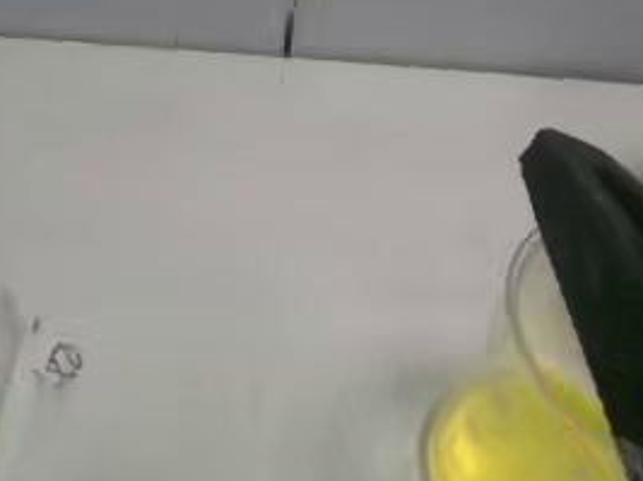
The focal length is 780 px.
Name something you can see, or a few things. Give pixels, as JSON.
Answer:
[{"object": "beaker", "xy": [528, 458]}]

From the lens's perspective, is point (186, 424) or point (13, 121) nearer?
point (186, 424)

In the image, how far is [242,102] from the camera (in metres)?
0.398

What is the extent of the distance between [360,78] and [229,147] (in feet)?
0.278

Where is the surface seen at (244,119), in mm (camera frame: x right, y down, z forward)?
(-39, -61, 391)

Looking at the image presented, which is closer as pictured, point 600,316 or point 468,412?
point 600,316

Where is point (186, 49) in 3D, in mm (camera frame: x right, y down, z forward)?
(-73, -104, 417)

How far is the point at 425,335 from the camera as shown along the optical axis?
0.333 metres

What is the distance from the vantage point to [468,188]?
38.1cm

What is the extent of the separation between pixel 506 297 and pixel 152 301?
0.144 meters

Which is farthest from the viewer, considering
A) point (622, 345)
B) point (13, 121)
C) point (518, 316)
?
point (13, 121)

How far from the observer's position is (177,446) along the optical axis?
29.1cm

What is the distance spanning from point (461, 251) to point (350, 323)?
64 millimetres

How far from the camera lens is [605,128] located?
0.414m

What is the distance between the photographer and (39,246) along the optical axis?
33.2cm

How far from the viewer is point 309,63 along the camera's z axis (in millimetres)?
419

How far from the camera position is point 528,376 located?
0.325 metres

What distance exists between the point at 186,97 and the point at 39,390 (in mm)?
172
